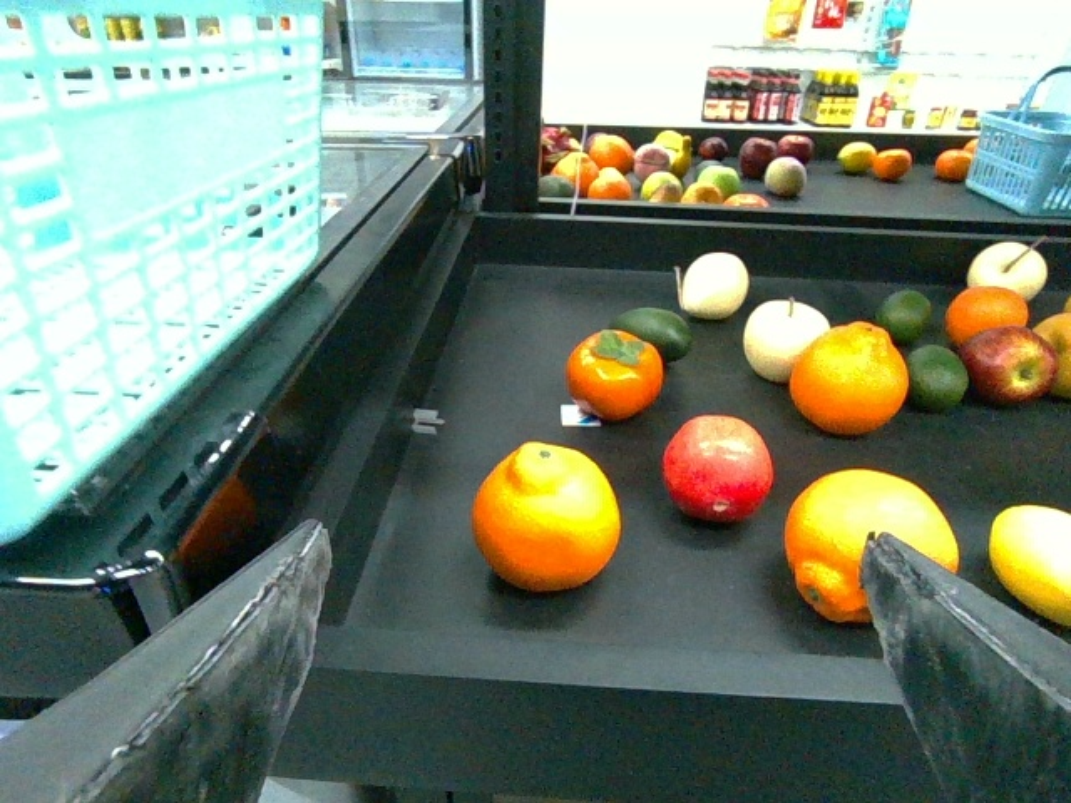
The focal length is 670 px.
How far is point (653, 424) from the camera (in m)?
0.636
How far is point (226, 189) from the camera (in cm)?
33.4
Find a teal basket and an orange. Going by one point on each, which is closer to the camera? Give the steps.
Teal basket: pixel (153, 218), depth ≈ 27.4 cm
Orange: pixel (548, 516), depth ≈ 40.1 cm
Comparison: 27.4 < 40.1
Answer: teal basket
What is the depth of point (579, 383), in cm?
60.8
